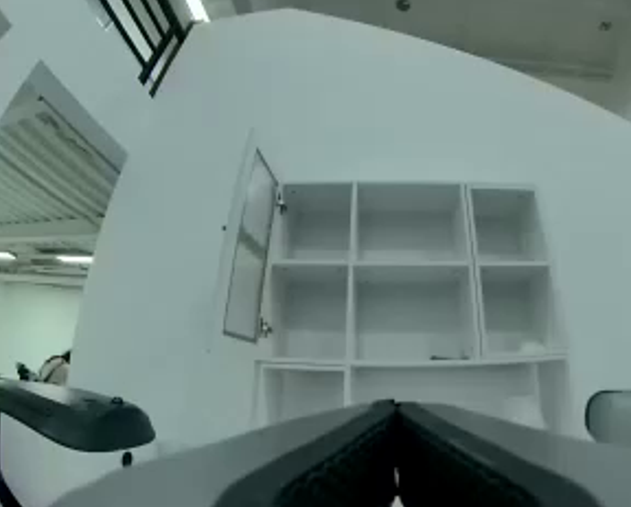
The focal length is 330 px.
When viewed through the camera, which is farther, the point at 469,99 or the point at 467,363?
the point at 469,99

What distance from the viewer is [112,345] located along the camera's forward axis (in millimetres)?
1460

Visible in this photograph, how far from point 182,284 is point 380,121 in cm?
121.9

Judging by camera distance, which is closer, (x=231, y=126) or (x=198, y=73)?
(x=231, y=126)

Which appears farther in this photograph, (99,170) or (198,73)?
(99,170)

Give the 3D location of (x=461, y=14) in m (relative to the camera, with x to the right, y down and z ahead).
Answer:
(1.997, -3.567, 3.870)

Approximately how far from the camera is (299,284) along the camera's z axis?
4.390 feet

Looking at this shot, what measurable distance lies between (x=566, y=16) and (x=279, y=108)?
15.924 ft

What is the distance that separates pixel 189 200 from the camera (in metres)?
1.645

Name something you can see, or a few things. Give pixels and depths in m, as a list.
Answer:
- door (250, 249): 0.982 m

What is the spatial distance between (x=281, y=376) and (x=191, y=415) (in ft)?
1.418

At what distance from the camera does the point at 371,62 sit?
5.857ft

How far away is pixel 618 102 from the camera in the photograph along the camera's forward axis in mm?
3633

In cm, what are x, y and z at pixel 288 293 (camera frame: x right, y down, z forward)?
(-10.9, 15.5, 132.0)

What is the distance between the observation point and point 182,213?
1625 millimetres

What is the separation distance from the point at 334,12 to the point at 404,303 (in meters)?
4.916

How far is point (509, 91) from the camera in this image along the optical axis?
1527mm

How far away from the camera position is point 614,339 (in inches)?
38.52
